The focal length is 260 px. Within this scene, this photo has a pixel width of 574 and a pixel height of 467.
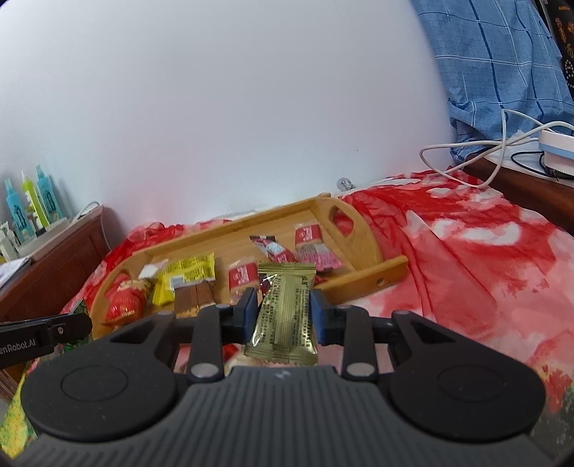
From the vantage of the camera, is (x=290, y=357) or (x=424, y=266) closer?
(x=290, y=357)

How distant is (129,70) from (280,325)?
70.4 cm

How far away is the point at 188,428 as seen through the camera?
0.037 m

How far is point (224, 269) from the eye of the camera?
346mm

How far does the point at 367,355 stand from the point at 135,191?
0.727 metres

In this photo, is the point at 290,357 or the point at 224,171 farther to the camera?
the point at 224,171

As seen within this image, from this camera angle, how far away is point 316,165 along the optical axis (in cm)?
61.1

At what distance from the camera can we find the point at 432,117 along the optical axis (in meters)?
0.546

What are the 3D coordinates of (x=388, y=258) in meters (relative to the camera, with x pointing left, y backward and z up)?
(-0.115, -0.277, -0.033)

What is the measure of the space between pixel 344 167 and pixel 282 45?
0.322m

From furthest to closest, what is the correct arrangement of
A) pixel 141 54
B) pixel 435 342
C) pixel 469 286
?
pixel 141 54, pixel 469 286, pixel 435 342

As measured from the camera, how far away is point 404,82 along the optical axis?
51.8 cm

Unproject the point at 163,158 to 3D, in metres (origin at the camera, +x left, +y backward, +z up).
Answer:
(0.300, -0.607, 0.175)

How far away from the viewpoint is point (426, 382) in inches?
1.87

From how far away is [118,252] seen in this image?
575mm

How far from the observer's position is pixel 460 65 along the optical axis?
41.4 centimetres

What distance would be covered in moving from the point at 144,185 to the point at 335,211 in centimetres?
51.8

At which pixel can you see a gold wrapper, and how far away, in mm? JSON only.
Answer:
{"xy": [285, 316], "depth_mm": 129}
